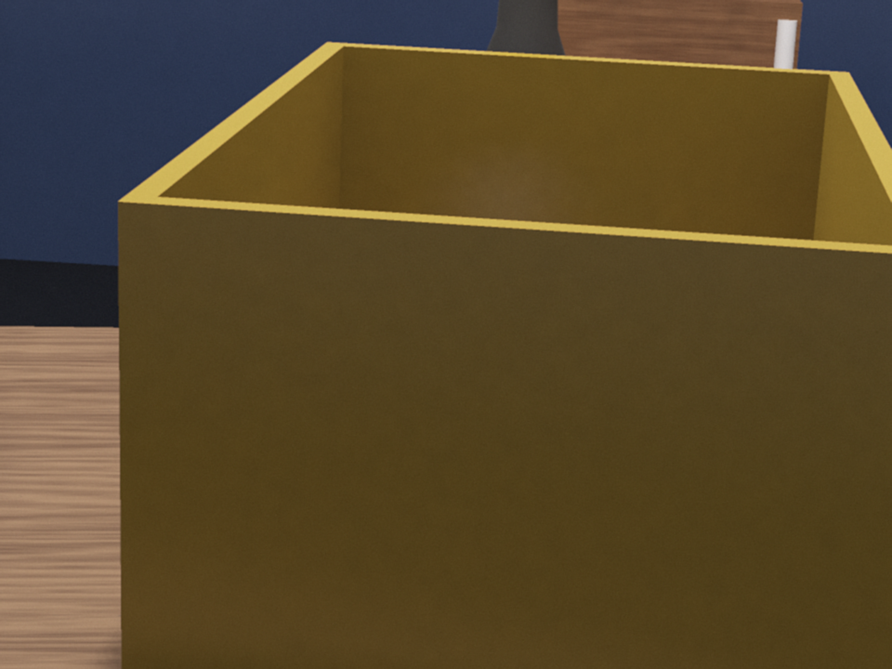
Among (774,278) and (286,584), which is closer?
(774,278)

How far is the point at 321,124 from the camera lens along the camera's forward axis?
3.016ft

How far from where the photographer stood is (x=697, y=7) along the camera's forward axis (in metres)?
2.862

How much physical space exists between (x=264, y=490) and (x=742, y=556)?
0.516 feet

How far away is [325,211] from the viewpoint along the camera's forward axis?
0.615m

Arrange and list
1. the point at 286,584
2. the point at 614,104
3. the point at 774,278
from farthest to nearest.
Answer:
the point at 614,104 > the point at 286,584 > the point at 774,278

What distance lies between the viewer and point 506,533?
2.074 feet

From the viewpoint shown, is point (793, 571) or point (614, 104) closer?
point (793, 571)

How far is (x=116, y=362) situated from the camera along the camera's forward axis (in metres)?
1.013

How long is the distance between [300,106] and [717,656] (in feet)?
1.130

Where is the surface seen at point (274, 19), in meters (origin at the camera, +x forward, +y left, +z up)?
(4.352, 0.385, 0.706)

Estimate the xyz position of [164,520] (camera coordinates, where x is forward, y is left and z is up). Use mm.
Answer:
(645, 94, -62)

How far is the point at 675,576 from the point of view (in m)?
0.629

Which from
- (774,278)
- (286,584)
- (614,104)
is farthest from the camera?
(614,104)

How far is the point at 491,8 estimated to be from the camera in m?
4.305

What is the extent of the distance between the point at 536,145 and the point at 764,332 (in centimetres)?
38.3

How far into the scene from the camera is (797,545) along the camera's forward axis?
62.2 centimetres

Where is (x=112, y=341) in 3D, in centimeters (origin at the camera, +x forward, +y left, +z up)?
(104.9, 18.0, -0.4)

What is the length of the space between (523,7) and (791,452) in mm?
435

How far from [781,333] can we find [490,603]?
5.19 inches

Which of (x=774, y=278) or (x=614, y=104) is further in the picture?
(x=614, y=104)

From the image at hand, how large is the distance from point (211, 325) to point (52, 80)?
394.0cm

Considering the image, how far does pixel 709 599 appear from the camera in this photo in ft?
2.068
